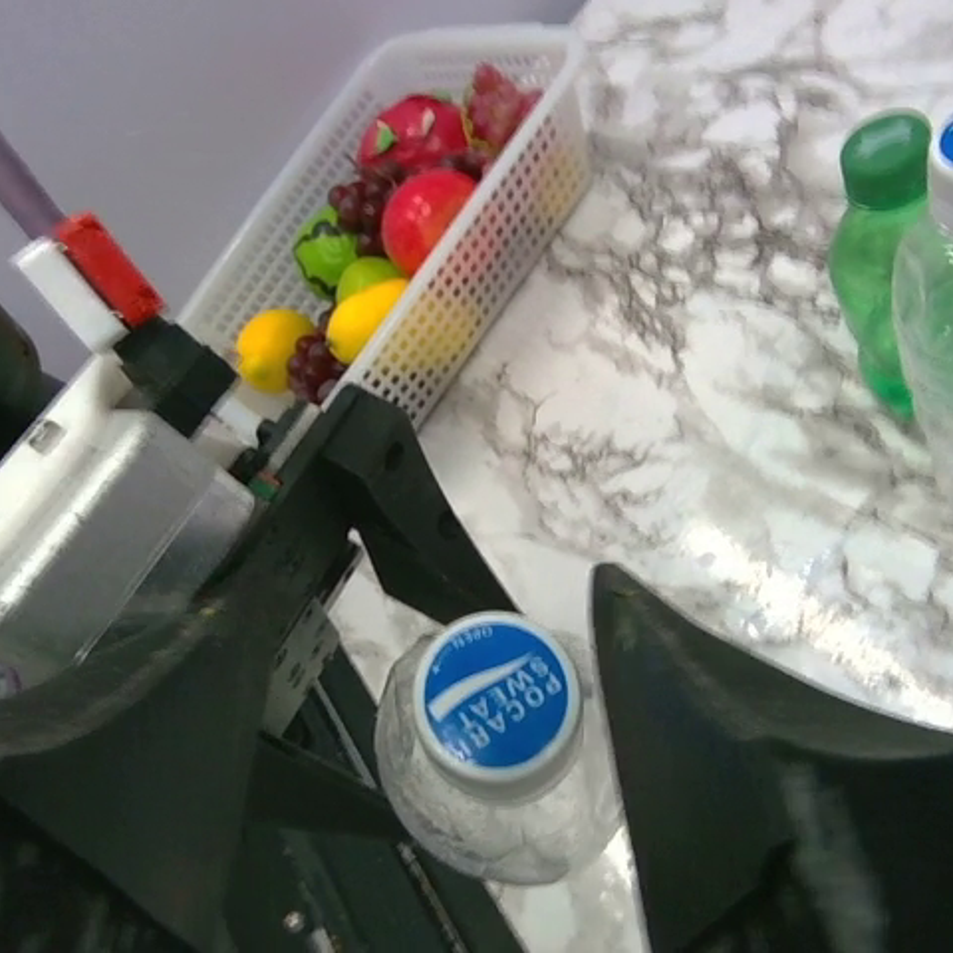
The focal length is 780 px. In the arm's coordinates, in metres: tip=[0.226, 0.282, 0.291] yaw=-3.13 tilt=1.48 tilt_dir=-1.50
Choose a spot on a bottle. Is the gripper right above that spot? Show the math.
Bottle: pixel (886, 149)
Where the gripper would land: (785, 816)
Error right in the picture ≈ 0.119 m
Error up in the picture ≈ 0.179 m
Picture right, in the arm's axes = (cos(yaw), sin(yaw)) = (cos(-3.13), sin(-3.13)) = (-1.000, -0.012)
Picture up, in the arm's axes = (-sin(yaw), cos(yaw)) = (0.012, -1.000)
Move = error right * picture right + error up * picture up = 0.119 * (-1.000, -0.012) + 0.179 * (0.012, -1.000) = (-0.117, -0.180) m
Goal = tip + move = (0.226, 0.282) + (-0.117, -0.180) = (0.109, 0.102) m
Distance to move = sqrt((-0.117)^2 + (-0.180)^2) = 0.215 m
Lined up (within 0.02 m)? 0.215 >= 0.02, so no
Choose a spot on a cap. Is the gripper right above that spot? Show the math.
Cap: pixel (493, 689)
Where the gripper would land: (785, 816)
Error right in the picture ≈ 0.013 m (measured in the arm's xy plane; from this camera angle, the point appears left of the landing spot)
Error up in the picture ≈ -0.023 m (measured in the arm's xy plane; from this camera angle, the point appears above the landing spot)
Picture right, in the arm's axes = (cos(yaw), sin(yaw)) = (cos(-3.13), sin(-3.13)) = (-1.000, -0.012)
Picture up, in the arm's axes = (-sin(yaw), cos(yaw)) = (0.012, -1.000)
Move = error right * picture right + error up * picture up = 0.013 * (-1.000, -0.012) + (-0.023) * (0.012, -1.000) = (-0.013, 0.023) m
Goal = tip + move = (0.226, 0.282) + (-0.013, 0.023) = (0.213, 0.305) m
Distance to move = sqrt((-0.013)^2 + 0.023^2) = 0.026 m
Lined up (within 0.02 m)? 0.026 >= 0.02, so no
